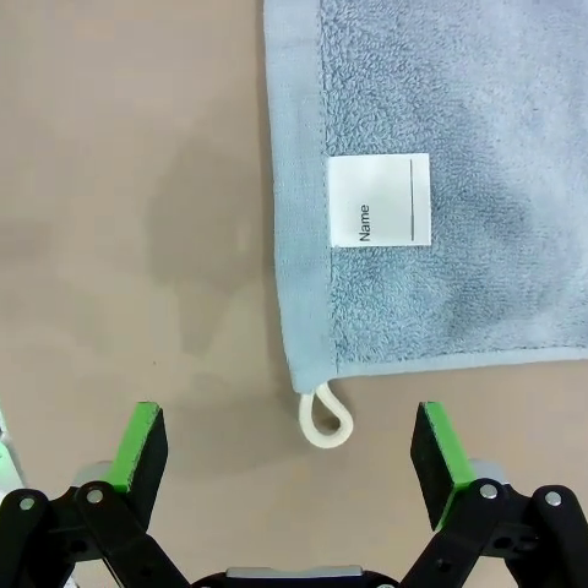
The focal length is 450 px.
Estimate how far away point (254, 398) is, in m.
0.175
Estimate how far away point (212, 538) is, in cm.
20.6
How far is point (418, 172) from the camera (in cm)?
14.3
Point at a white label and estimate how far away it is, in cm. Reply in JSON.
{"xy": [380, 200], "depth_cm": 14.7}
